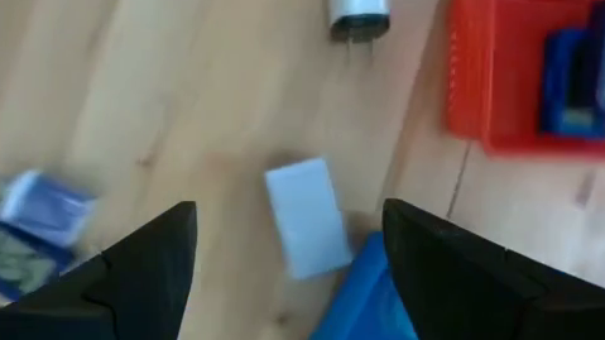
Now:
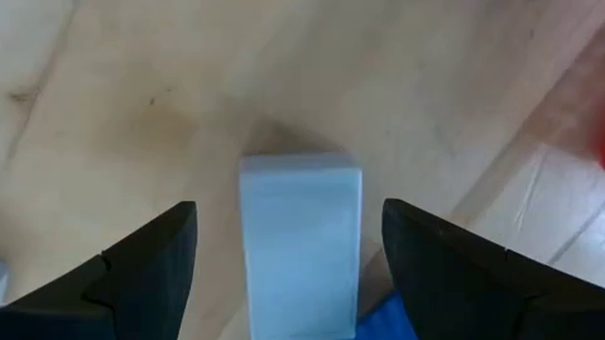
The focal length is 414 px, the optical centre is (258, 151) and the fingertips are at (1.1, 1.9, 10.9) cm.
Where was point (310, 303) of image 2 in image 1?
[320, 244]
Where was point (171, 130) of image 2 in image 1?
[223, 165]
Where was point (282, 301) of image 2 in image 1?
[304, 245]
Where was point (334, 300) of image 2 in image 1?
[333, 240]
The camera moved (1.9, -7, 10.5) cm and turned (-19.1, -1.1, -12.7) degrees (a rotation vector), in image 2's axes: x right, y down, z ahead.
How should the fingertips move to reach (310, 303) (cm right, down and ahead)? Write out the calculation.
Match in image 1: (320, 244)
Lens distortion: small
Corrected for the turn = (320, 244) rotated by (19.1, 1.1, 12.7) degrees = (320, 117)
Shift in y = 117 - 303 = -186 px
Pixels from centre = 117 - 151 = -34 px
Depth = (focal length * move down - pixels from centre * move ahead) / shift = (414 * (-7) - (-34) * 10.5) / (-186) = (-2898 - (-357)) / (-186) = -2541 / (-186) = 13.7 cm
Right of the camera = (x - centre x) * depth / focal length = (310 - 258) * 13.7 / 414 = 1.7 cm
Down from the camera = (y - centre y) * depth / focal length = (303 - 151) * 13.7 / 414 = 5.0 cm
From the fingertips = (right, down, depth) - fingertips = (1.7, 5.0, 13.7) - (1.1, 1.9, 10.9) = (0.6, 3.1, 2.8) cm
Between the fingers? no
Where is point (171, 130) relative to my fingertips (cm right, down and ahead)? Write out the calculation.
Match in image 1: (223, 165)
Lens distortion: small
Corrected for the turn = (223, 165) rotated by (19.1, 1.1, 12.7) degrees = (243, 17)
Shift in y = 17 - 130 = -113 px
Pixels from centre = 17 - 151 = -134 px
Depth = (focal length * move down - pixels from centre * move ahead) / shift = (414 * (-7) - (-134) * 10.5) / (-113) = (-2898 - (-1407)) / (-113) = -1491 / (-113) = 13.2 cm
Right of the camera = (x - centre x) * depth / focal length = (171 - 258) * 13.2 / 414 = -2.8 cm
Down from the camera = (y - centre y) * depth / focal length = (130 - 151) * 13.2 / 414 = -0.7 cm
From the fingertips = (right, down, depth) - fingertips = (-2.8, -0.7, 13.2) - (1.1, 1.9, 10.9) = (-3.9, -2.6, 2.3) cm
Between the fingers? no
